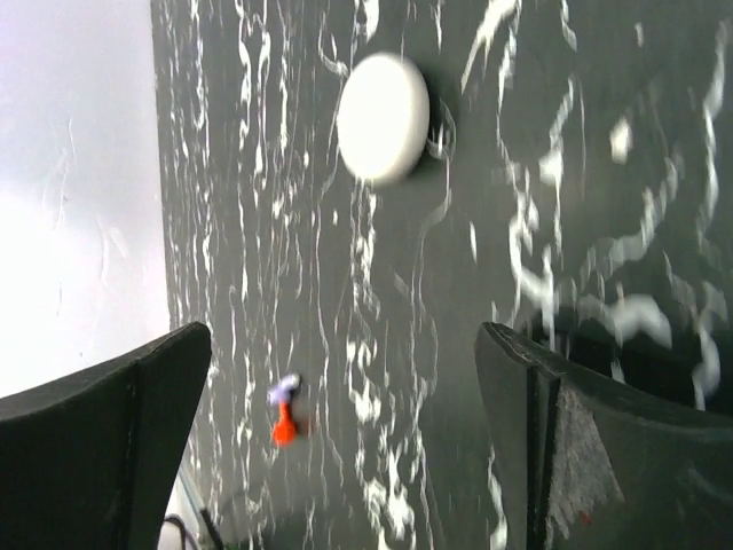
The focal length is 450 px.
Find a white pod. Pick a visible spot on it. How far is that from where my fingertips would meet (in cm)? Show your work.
Where the fingertips would meet: pixel (342, 330), depth ~ 14.9 cm
White pod: pixel (384, 101), depth ~ 17.1 cm
Ahead = object depth - fingertip depth = 17.1 - 14.9 = 2.2 cm
Right of the fingertips ~ 1.5 cm
Down from the fingertips ~ -8.5 cm
Total distance = sqrt(ahead**2 + right**2 + down**2) = sqrt(2.2**2 + 1.5**2 + (-8.5)**2) = 8.9 cm
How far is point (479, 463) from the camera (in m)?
0.174
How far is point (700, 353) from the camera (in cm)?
10.8
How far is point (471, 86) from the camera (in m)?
0.161
